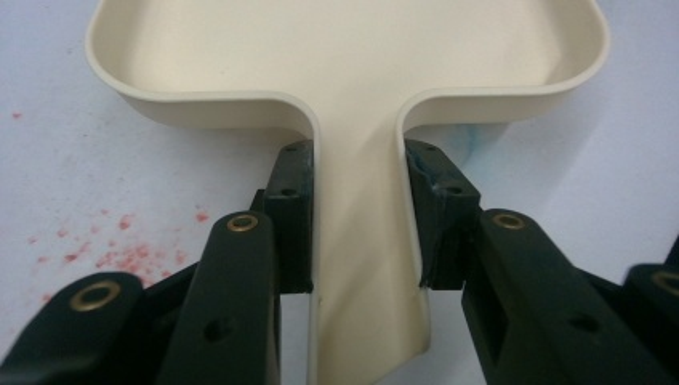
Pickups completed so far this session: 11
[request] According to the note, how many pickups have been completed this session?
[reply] 11 pickups
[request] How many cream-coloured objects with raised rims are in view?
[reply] There is one cream-coloured object with a raised rim.
[request] Tell me how far into the scene pixel 170,300 sits, measured from the camera. I need it in mm. Answer in JSON.
[reply] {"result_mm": 69}
[request] Give the depth of pixel 293,172 relative to the camera. I need it in mm. Answer in JSON.
[reply] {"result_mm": 89}
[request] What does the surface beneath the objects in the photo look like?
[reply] It is a plain, pale white surface with some coloured marks on it.
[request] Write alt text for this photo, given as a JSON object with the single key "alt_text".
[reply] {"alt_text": "Black gripper fingers on either side of the narrow part of a cream-coloured object with raised edges, above a pale surface with red specks"}
